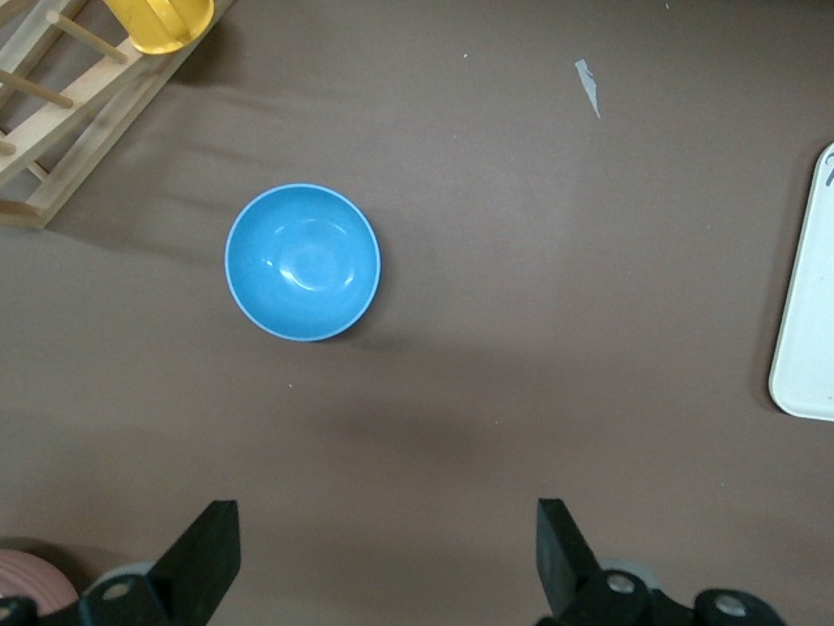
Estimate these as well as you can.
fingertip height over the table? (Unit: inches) 13.0
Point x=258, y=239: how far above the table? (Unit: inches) 1.3
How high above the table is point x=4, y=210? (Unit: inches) 1.7
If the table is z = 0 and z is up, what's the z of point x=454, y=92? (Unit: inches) 0.0
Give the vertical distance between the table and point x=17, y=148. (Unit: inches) 3.0
